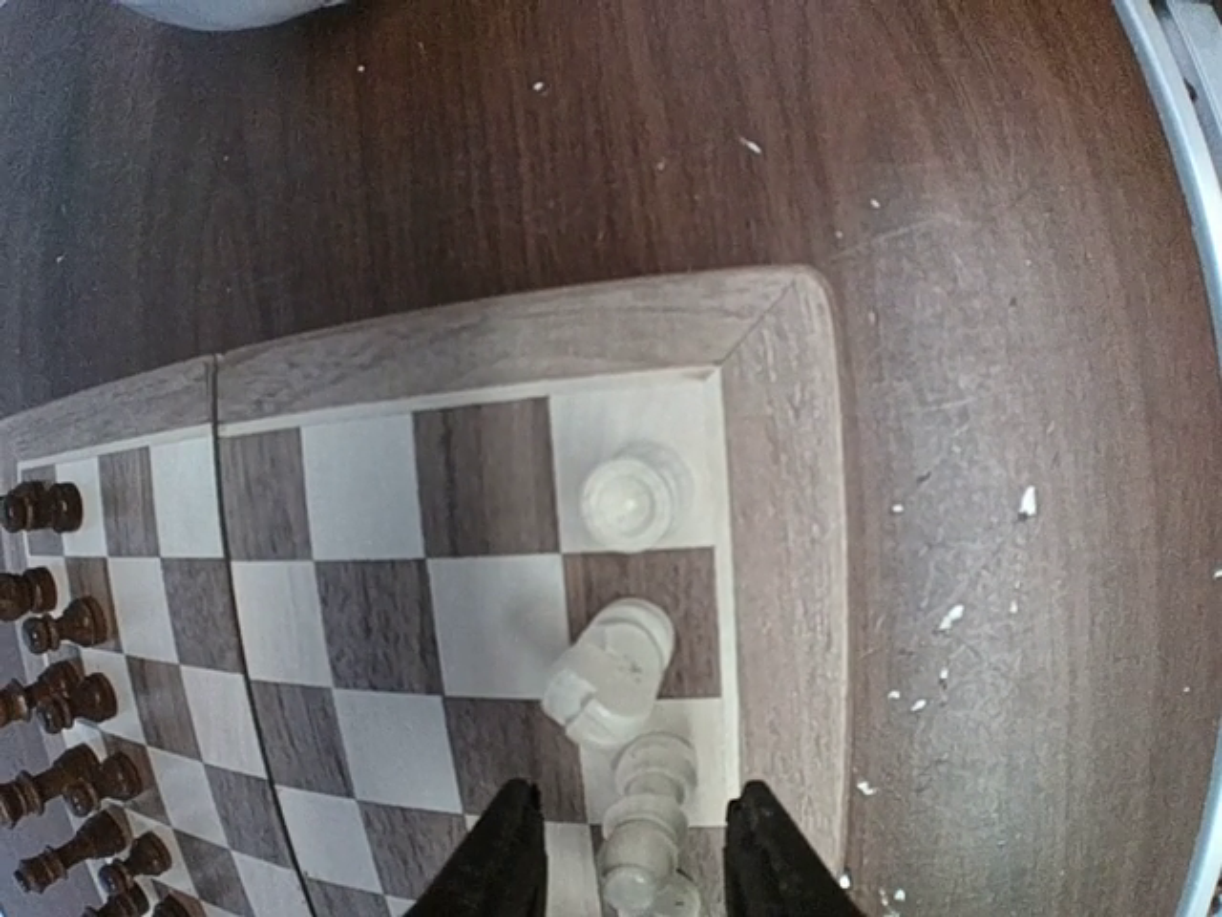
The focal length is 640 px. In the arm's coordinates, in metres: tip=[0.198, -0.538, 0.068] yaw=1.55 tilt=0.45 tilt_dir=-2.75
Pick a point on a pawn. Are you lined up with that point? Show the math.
Pawn: at (83, 625)
Spot straight below the gripper: (637, 804)
Error right in the picture: about -0.175 m
Error up in the picture: about 0.005 m
Picture right, in the arm's axes = (cos(yaw), sin(yaw)) = (cos(1.55), sin(1.55)) = (0.021, 1.000)
Picture up, in the arm's axes = (-sin(yaw), cos(yaw)) = (-1.000, 0.021)
Move = error right * picture right + error up * picture up = -0.175 * (0.021, 1.000) + 0.005 * (-1.000, 0.021) = (-0.009, -0.175) m
New position = tip + move = (0.198, -0.538) + (-0.009, -0.175) = (0.189, -0.713) m
Length of the move = sqrt((-0.009)^2 + (-0.175)^2) = 0.175 m
Lined up (within 0.02 m)? 0.175 >= 0.02, so no
